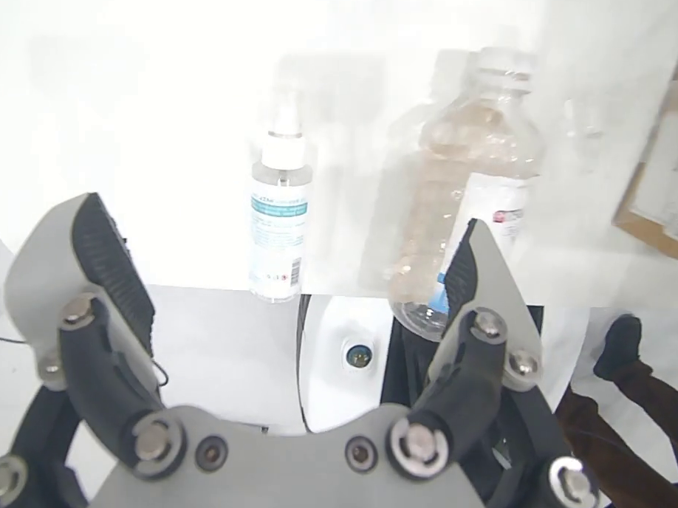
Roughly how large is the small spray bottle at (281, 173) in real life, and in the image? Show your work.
Actual span ≈ 14.0 cm
Edges: (277, 301), (284, 91)
Span in the image = √((284 − 277)² + (301 − 91)²) = 210 px
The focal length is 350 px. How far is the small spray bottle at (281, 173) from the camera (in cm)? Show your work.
Distance = focal length × actual span ÷ span in the image = 350 × 14.0 ÷ 210 = 23.3 cm
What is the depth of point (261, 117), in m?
0.231
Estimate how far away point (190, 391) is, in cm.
115.1
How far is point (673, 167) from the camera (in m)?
0.219
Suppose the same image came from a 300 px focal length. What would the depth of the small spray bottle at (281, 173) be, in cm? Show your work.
Distance = focal length × actual span ÷ span in the image = 300 × 14.0 ÷ 210 = 20.0 cm
